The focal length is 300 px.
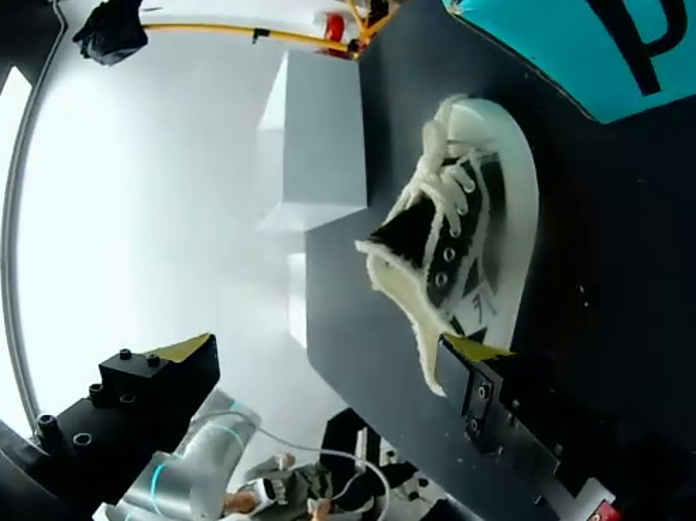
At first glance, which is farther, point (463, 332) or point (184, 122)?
point (184, 122)

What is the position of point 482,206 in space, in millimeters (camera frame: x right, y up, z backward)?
(97, 37, -196)

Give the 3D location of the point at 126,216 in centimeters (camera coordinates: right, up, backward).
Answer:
(-121.5, 21.7, -129.8)

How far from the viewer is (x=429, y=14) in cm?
28.0

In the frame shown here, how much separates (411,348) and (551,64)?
0.35 m

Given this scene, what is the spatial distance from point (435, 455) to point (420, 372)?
0.386 ft

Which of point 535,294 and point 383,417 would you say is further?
point 383,417

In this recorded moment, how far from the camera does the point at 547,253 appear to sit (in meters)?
0.20

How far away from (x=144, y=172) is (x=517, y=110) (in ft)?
5.74

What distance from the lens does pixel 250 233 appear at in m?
1.59

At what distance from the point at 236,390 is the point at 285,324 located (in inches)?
19.82

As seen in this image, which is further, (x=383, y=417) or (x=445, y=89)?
(x=383, y=417)

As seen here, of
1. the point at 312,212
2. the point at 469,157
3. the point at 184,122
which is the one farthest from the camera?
the point at 184,122

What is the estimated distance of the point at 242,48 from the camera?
1536mm

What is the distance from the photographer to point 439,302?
0.19 metres

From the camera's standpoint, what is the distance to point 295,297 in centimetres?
155.8

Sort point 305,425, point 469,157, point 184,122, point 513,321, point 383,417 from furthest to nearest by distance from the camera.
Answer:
point 305,425
point 184,122
point 383,417
point 513,321
point 469,157

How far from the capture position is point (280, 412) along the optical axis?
1623 millimetres

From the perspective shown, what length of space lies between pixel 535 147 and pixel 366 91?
1.185ft

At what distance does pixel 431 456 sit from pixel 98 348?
1.78 meters

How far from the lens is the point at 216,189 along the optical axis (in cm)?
150.9

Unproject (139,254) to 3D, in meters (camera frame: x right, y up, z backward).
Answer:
(-1.128, 0.008, -1.332)

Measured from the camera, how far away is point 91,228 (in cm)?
120.6
